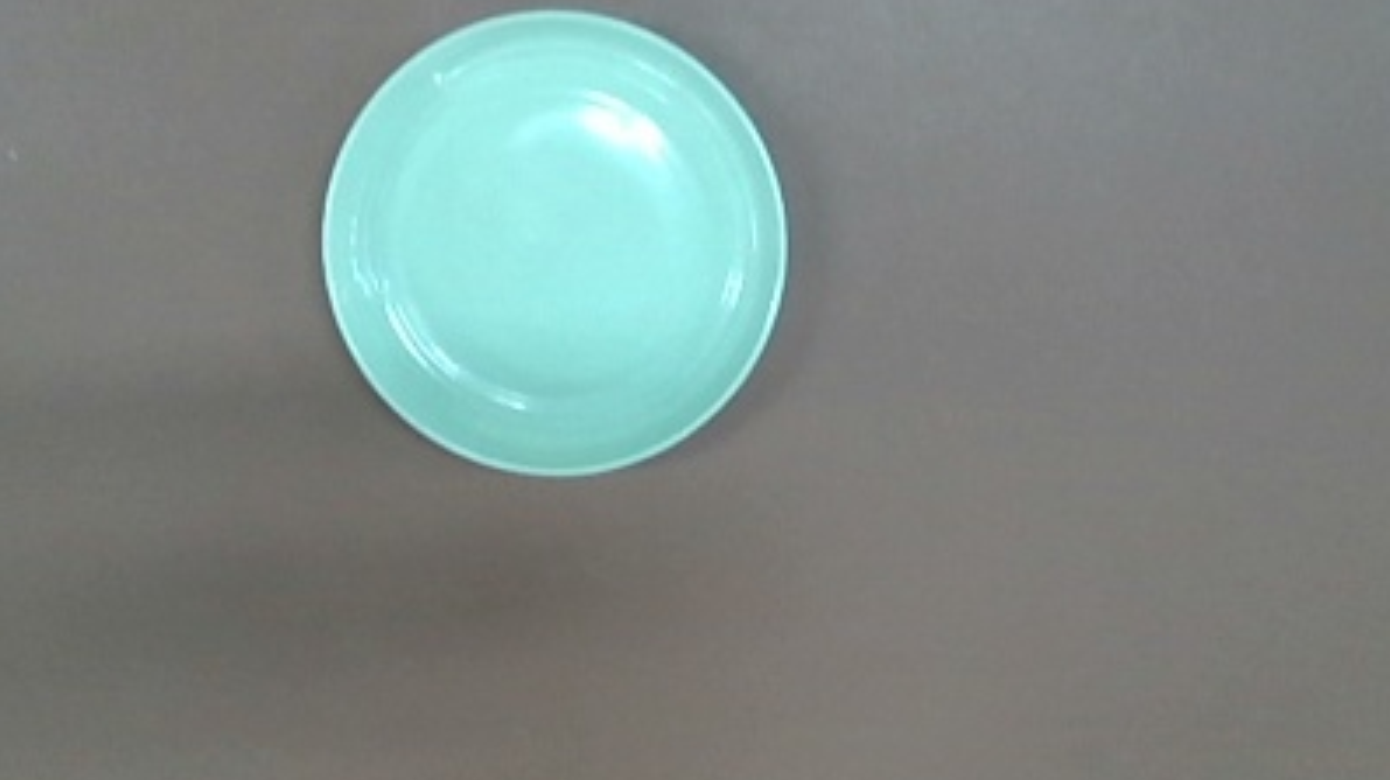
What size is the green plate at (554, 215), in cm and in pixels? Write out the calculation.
True size ≈ 19.8 cm
Edges: (554, 12), (554, 473)
Size in the image = 473 - 12 = 461 px
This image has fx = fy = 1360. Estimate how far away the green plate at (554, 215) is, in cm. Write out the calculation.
Depth = focal length × true size / size in the image = 1360 × 19.8 / 461 = 58.4 cm
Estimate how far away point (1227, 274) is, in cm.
60.1
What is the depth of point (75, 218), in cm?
60.5
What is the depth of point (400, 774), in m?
0.641
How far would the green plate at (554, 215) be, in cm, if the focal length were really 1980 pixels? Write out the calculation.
Depth = focal length × true size / size in the image = 1980 × 19.8 / 461 = 85.0 cm
